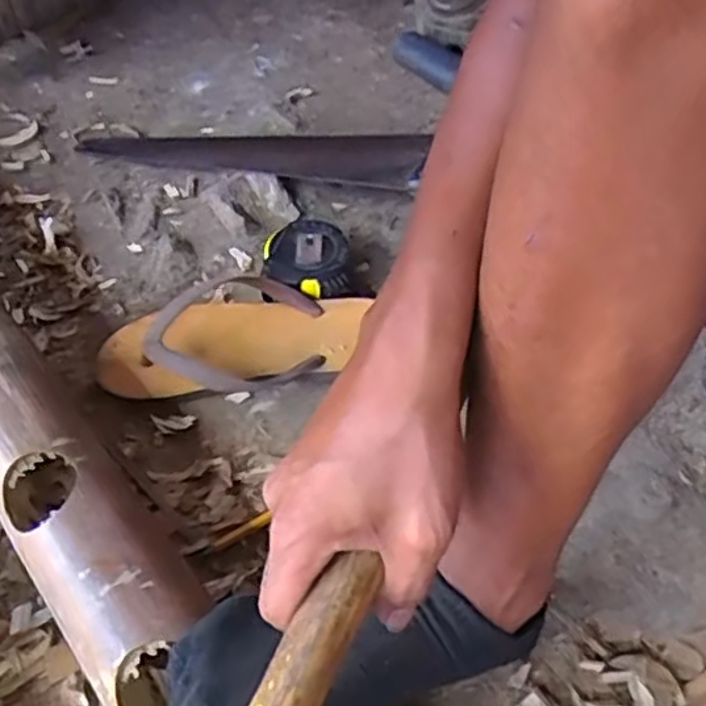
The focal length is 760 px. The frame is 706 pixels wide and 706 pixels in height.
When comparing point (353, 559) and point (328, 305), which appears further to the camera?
point (328, 305)

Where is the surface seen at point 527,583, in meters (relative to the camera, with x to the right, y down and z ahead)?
(0.089, 0.118, 0.397)

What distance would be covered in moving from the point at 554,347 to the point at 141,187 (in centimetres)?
59.8

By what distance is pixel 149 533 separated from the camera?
45.9 cm

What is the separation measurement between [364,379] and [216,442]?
1.021 ft

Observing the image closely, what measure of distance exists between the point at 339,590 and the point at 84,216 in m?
0.577

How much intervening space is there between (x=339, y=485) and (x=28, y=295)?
51.1cm

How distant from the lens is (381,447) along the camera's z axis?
297 mm

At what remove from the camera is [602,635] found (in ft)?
1.672

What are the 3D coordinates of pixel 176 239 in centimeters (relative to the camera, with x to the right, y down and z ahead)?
(-16.8, -10.7, 72.0)

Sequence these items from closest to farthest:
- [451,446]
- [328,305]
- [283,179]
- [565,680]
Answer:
[451,446] < [565,680] < [328,305] < [283,179]

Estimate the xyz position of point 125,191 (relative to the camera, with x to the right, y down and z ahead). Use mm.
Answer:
(-236, -168, 784)

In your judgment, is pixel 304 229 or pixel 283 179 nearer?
pixel 304 229

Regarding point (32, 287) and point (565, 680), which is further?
point (32, 287)

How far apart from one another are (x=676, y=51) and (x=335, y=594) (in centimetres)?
22.2

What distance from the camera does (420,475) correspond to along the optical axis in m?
0.296

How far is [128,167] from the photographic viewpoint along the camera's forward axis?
80.7 centimetres

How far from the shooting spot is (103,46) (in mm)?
946

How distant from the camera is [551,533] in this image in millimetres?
386

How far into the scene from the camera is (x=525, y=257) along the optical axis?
277mm

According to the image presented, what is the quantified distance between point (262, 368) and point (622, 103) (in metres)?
0.432

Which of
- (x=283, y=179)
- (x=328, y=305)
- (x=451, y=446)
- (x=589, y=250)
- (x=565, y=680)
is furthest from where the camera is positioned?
(x=283, y=179)

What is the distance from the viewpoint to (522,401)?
32.8cm
